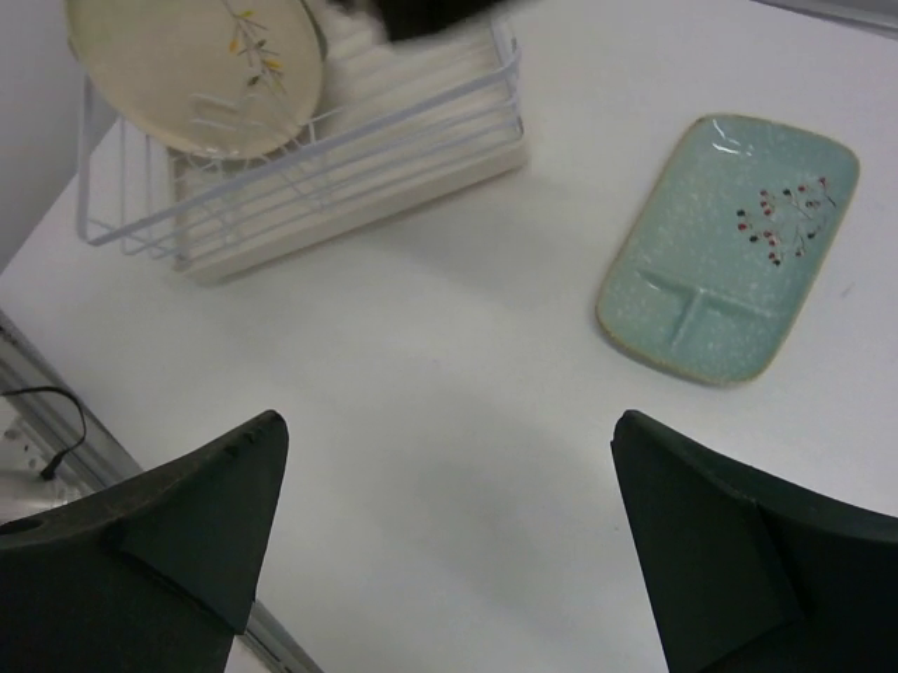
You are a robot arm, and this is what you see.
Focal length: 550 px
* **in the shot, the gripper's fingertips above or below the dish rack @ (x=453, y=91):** below
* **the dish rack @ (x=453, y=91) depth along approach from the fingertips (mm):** 313
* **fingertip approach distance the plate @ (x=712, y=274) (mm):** 238
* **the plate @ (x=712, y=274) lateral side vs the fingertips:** right
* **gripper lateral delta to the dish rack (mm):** 3 right
